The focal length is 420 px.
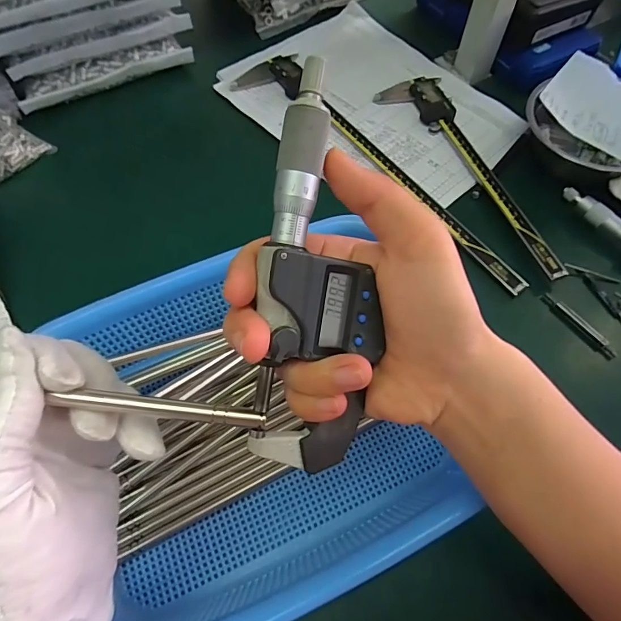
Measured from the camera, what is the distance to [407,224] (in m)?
0.16

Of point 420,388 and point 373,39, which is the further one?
point 373,39

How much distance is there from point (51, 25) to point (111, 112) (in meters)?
0.09

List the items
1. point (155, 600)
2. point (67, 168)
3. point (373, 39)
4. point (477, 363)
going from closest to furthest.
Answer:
point (477, 363) → point (155, 600) → point (67, 168) → point (373, 39)

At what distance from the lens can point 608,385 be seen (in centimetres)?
33.1

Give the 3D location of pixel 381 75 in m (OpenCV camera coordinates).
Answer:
(0.082, -0.269, 0.486)

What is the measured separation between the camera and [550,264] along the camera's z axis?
35.6cm

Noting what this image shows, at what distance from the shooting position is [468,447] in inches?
7.26

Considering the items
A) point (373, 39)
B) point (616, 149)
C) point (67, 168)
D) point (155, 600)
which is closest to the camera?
point (155, 600)

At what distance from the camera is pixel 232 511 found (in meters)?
0.28

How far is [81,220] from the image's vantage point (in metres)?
0.45

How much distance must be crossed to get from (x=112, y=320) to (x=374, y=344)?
0.20 metres

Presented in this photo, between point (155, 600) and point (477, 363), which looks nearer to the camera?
point (477, 363)

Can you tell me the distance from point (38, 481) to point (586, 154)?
492 mm

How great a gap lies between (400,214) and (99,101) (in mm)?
468

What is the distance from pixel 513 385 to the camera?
173 mm

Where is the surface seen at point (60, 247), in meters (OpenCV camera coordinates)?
(-0.256, -0.065, 0.433)

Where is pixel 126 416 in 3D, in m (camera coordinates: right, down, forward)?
(-0.078, 0.045, 0.178)

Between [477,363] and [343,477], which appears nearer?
[477,363]

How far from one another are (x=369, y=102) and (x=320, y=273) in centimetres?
37.8

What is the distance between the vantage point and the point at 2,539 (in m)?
0.13

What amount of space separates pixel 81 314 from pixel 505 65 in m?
0.49

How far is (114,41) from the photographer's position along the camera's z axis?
45.3cm
